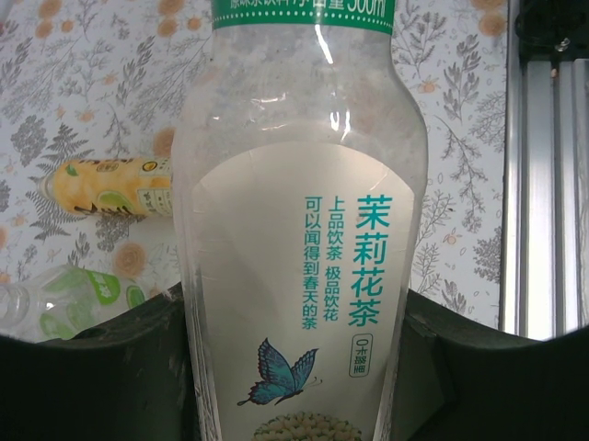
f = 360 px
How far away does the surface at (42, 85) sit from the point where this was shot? 49.8 centimeters.
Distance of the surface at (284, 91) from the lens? 6.7 centimeters.
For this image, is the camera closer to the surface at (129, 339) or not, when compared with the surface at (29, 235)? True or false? True.
